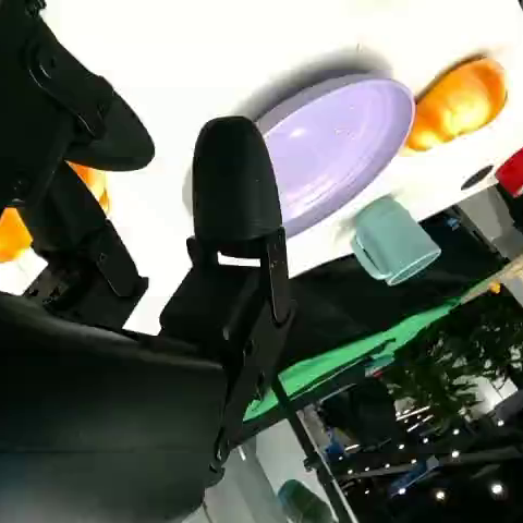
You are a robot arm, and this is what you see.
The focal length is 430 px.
Ignore everything else; how wide is the teal mug located at (392,241)? (Unit: centimeters) Roughly is fine. Format: JSON

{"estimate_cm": 12}

If I'm looking through this camera, how far away is the teal mug located at (392,241)? (Unit: centimeters) Roughly is fine. Format: JSON

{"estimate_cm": 53}

Tell me the distance between the lavender plate located at (343,143) and the teal mug located at (392,241). (Unit: centimeters) Roughly is fine. Format: JSON

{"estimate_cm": 20}

